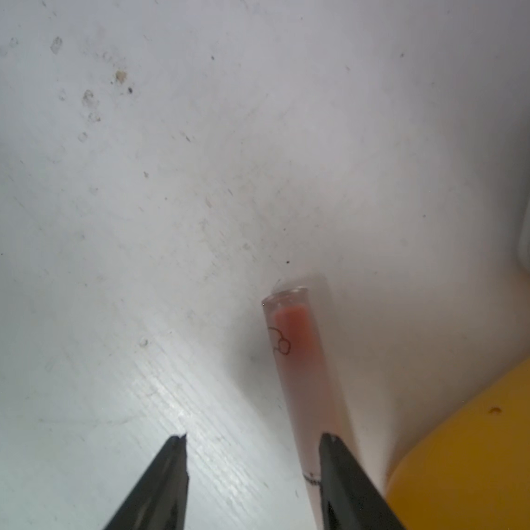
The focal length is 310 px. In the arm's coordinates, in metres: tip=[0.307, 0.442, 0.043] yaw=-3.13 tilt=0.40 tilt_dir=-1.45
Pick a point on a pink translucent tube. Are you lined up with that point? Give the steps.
Pink translucent tube: pixel (299, 354)
Where the gripper would land: (253, 403)
Error right in the picture ≈ 0.018 m
Error up in the picture ≈ 0.022 m
Picture right, in the arm's axes = (cos(yaw), sin(yaw)) = (cos(-3.13), sin(-3.13)) = (-1.000, -0.012)
Picture up, in the arm's axes = (-sin(yaw), cos(yaw)) = (0.012, -1.000)
Move = error right * picture right + error up * picture up = 0.018 * (-1.000, -0.012) + 0.022 * (0.012, -1.000) = (-0.018, -0.022) m
New position = tip + move = (0.307, 0.442) + (-0.018, -0.022) = (0.289, 0.420) m
Length of the move = sqrt((-0.018)^2 + (-0.022)^2) = 0.028 m
Lined up (within 0.02 m)? 0.028 >= 0.02, so no
